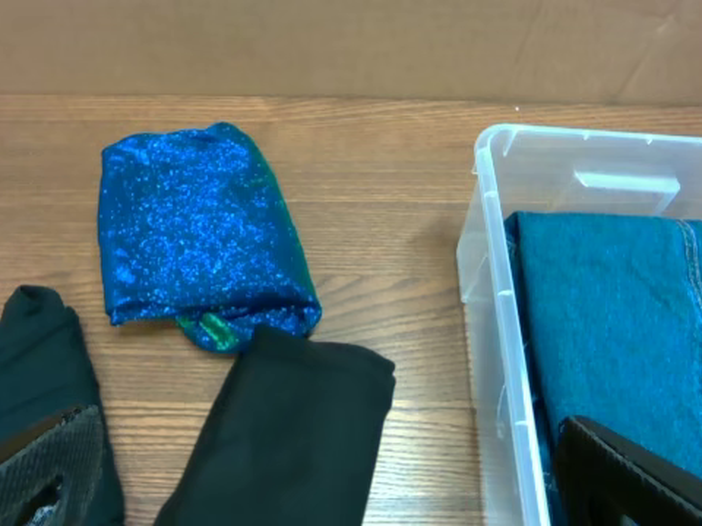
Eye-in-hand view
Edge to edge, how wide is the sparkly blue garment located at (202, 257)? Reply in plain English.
It's about 165 millimetres across.

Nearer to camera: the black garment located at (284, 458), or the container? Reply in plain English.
The black garment.

